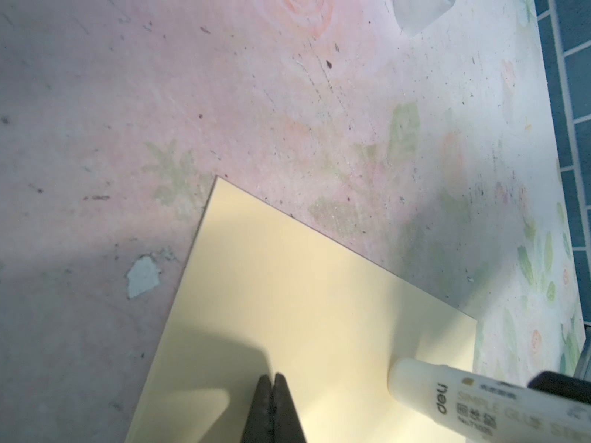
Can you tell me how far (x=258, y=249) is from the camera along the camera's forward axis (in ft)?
0.324

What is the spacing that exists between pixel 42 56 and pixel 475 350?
0.287 meters

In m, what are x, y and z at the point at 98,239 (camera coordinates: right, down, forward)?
(-0.059, 0.005, 0.068)

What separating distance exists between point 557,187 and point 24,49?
53.4 cm

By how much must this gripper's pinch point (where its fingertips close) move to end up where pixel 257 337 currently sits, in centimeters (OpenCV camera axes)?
(-0.5, -1.5, 0.5)

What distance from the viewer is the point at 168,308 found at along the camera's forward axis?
0.077 metres

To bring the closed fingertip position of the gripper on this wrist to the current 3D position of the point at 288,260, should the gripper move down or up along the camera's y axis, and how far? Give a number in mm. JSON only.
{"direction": "up", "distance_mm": 42}

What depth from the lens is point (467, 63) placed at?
24.1 centimetres

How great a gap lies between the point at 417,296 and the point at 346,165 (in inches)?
3.57

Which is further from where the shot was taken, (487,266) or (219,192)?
(487,266)

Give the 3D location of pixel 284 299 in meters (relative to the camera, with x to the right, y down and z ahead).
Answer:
(-0.005, 0.031, 0.103)

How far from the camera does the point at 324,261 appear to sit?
11.9 centimetres

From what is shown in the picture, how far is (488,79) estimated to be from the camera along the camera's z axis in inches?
10.51

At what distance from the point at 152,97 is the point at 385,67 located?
14.1 cm

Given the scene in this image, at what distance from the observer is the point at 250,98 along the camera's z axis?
0.347 ft

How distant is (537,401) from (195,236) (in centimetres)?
13.6

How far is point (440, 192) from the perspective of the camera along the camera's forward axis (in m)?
0.192

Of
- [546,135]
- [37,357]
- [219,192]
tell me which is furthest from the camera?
[546,135]

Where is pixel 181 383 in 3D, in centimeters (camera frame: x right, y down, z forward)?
(-3.8, 5.0, 7.6)

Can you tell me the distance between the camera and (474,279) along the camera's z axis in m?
0.212

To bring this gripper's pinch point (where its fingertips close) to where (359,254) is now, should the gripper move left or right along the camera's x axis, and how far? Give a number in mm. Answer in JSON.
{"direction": "right", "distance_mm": 44}

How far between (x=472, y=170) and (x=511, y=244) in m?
0.096

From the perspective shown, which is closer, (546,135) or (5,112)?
(5,112)

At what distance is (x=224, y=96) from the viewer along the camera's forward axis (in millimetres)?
99

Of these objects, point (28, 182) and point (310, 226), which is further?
point (310, 226)

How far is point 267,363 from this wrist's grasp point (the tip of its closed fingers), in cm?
0.8

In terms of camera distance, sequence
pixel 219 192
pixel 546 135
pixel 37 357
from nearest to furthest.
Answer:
pixel 37 357
pixel 219 192
pixel 546 135
